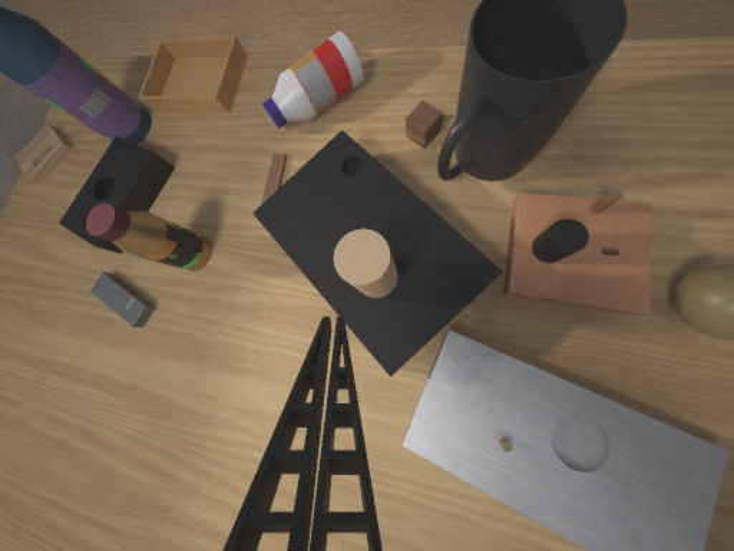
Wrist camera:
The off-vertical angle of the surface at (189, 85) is 90 deg.
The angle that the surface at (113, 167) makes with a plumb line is 90 deg.
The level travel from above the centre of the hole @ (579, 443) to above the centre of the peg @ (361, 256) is 20.2 centimetres.
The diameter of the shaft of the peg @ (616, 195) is 0.9 centimetres.
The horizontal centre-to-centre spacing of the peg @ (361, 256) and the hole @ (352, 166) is 11.3 centimetres.
